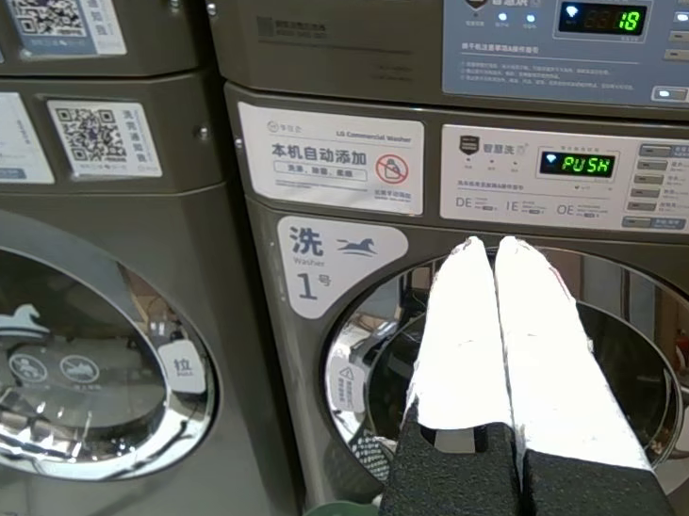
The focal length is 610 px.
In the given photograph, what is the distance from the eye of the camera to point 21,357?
37.46 inches

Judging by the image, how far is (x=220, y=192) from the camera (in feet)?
2.45

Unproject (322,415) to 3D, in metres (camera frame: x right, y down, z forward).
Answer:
(-0.029, 0.228, 0.895)

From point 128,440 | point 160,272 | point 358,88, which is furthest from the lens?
point 128,440

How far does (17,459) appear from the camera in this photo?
107.0 centimetres

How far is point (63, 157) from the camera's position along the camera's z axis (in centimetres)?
71.8

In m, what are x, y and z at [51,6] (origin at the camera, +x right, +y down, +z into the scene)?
(-0.264, -0.230, 0.619)

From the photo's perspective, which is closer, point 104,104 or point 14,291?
point 104,104

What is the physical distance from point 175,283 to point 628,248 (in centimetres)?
54.8

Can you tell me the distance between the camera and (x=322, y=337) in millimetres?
793

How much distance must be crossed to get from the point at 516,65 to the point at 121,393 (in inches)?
29.46

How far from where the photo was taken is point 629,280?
2.075 feet

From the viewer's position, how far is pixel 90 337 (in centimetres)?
90.5

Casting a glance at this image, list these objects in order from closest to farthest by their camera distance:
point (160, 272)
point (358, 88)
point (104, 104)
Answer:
point (358, 88), point (104, 104), point (160, 272)

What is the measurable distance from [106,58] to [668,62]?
0.52 meters

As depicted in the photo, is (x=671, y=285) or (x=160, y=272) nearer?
(x=671, y=285)

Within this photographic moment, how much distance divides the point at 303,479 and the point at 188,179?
2.107ft

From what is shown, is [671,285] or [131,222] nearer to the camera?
[671,285]

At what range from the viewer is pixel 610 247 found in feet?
2.00

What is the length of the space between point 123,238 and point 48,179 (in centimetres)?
9.9

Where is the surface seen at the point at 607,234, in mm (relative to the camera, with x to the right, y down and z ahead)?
(271, -25, 603)

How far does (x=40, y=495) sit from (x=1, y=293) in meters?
0.49

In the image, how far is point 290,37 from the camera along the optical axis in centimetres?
56.7
